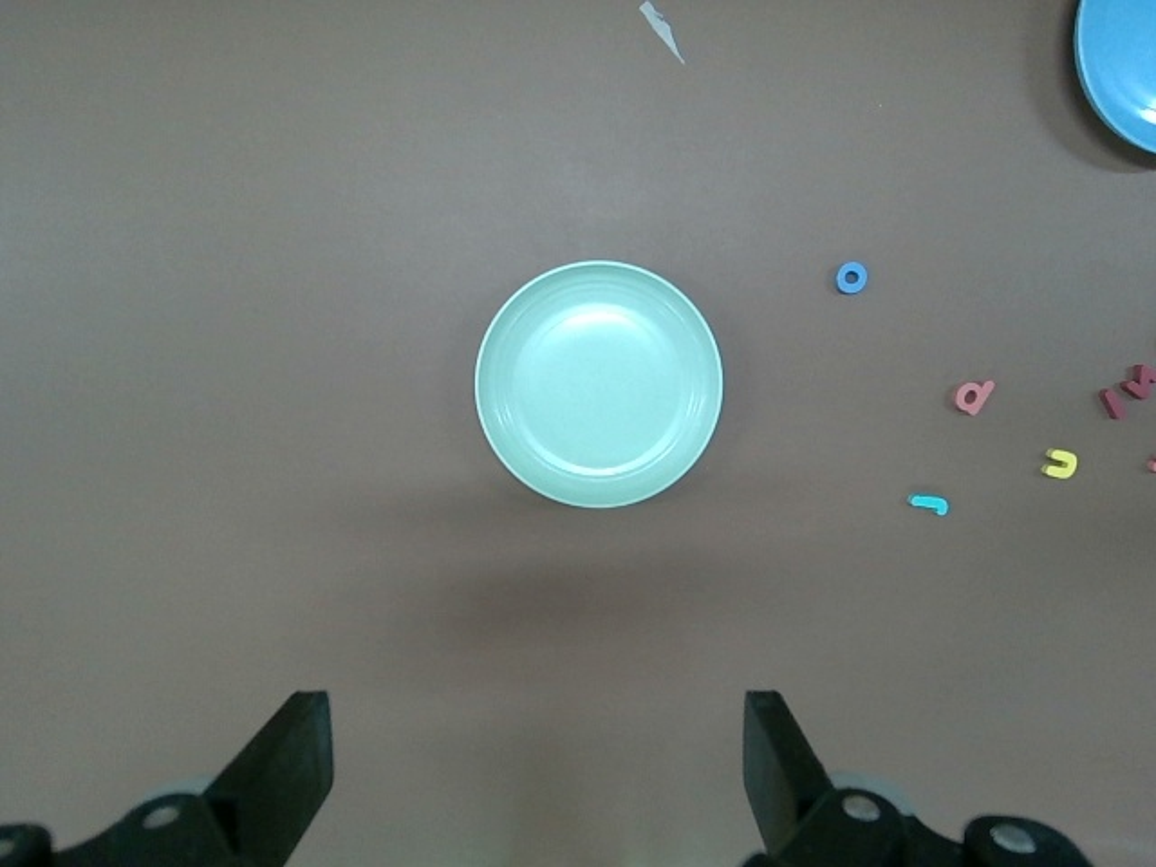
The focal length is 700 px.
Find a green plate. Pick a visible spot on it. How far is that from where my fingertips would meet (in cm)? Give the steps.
Where the fingertips would meet: pixel (539, 706), depth: about 16.4 cm
Green plate: pixel (600, 369), depth: about 57.8 cm
Ahead = object depth - fingertip depth = 57.8 - 16.4 = 41.4 cm
Right of the fingertips: about 2.4 cm
Down from the fingertips: about -12.2 cm
Distance = sqrt(ahead^2 + right^2 + down^2) = sqrt(41.4^2 + 2.4^2 + (-12.2)^2) = 43.2 cm
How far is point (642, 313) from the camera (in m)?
0.57
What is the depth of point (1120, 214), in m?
0.57
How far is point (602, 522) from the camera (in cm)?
60.4
